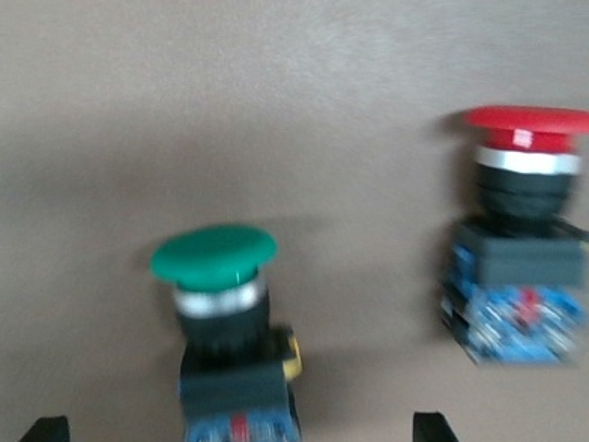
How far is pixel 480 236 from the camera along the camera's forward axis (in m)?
0.179

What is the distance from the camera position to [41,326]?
0.198m

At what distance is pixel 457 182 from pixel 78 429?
0.523 feet

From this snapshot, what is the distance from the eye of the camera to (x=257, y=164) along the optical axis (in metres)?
0.193

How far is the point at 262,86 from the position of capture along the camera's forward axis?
18.8 cm

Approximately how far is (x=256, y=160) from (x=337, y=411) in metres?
0.096

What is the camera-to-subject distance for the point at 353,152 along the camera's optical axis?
19.4 centimetres

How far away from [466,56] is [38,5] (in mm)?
137

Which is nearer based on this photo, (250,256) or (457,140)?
(250,256)

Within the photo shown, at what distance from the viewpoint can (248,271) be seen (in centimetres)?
17.5

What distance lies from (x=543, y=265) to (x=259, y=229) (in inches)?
3.54

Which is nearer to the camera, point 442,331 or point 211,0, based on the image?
point 211,0

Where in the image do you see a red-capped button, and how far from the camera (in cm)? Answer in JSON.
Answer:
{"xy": [523, 235], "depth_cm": 17.9}

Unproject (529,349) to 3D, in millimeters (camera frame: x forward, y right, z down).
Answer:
(183, 73, 40)

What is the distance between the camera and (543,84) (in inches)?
7.65

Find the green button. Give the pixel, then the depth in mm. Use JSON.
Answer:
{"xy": [233, 352], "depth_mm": 181}

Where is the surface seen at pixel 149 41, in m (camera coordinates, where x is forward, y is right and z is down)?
(0.182, -0.046, -0.057)

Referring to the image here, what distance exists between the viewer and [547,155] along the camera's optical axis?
0.563ft
